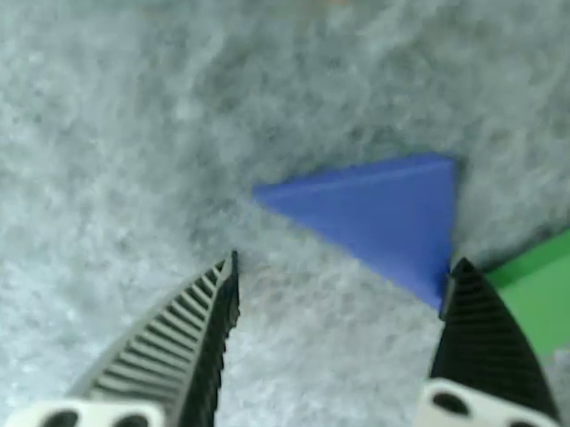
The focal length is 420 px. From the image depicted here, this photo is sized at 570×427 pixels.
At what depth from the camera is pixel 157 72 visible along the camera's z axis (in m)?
0.101

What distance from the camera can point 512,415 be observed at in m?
0.072

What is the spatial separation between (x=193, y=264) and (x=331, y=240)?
42mm

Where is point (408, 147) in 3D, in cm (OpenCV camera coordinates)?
(3.4, -1.8, 11.4)

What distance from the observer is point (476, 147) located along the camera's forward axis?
0.116m

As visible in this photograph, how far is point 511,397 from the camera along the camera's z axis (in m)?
0.076

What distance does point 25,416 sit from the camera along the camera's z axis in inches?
2.77

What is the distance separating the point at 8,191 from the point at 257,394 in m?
0.105

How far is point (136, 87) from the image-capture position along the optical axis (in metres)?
0.102

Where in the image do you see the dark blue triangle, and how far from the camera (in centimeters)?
(383, 214), 11.9 centimeters

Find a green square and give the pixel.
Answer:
(542, 288)

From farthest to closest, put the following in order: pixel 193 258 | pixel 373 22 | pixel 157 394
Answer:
pixel 193 258
pixel 373 22
pixel 157 394

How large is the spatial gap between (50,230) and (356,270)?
9.1 centimetres

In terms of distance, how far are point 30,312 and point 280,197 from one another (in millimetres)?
87

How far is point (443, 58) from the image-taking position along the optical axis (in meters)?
0.104

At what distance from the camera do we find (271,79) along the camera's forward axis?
104 mm

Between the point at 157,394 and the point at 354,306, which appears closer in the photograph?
the point at 157,394

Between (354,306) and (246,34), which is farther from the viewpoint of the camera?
(354,306)

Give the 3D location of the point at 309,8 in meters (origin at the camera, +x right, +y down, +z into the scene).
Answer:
(0.006, -0.047, 0.097)
